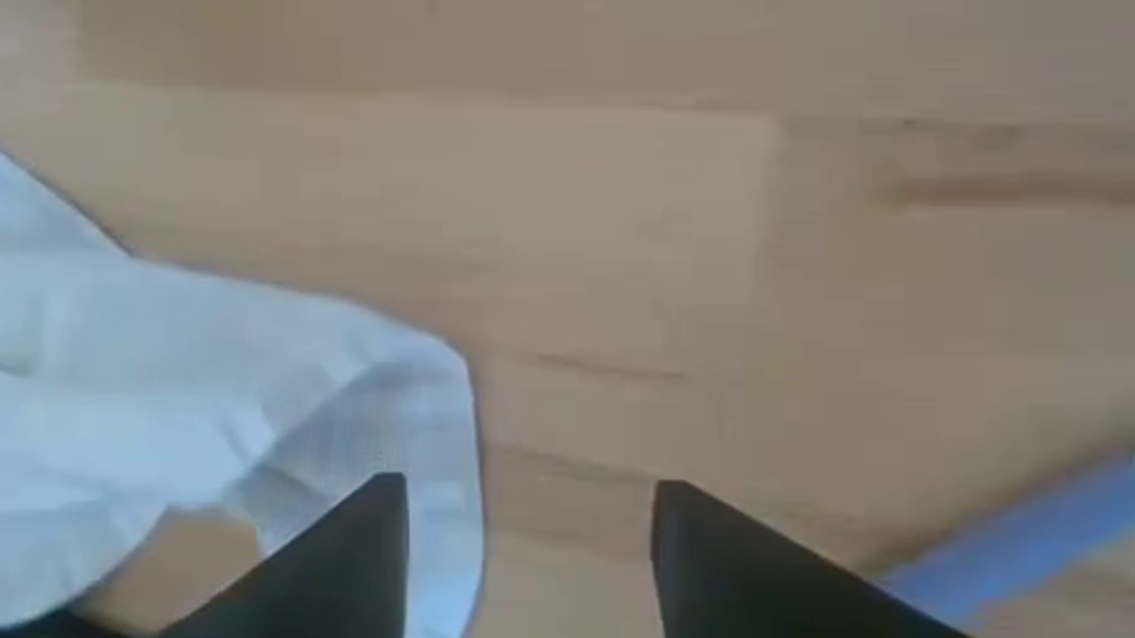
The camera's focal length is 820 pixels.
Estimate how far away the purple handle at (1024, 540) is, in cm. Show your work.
True span ≈ 1.7 cm
Endpoints: (1011, 511), (1043, 579)
Span in the image = √((1043 - 1011)² + (579 - 511)²) = 75 px
Depth = focal length · true span / span in the image = 820 · 1.7 / 75 = 18.6 cm
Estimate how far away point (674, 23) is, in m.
0.208
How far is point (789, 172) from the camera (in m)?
0.200
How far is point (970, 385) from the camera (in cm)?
18.8
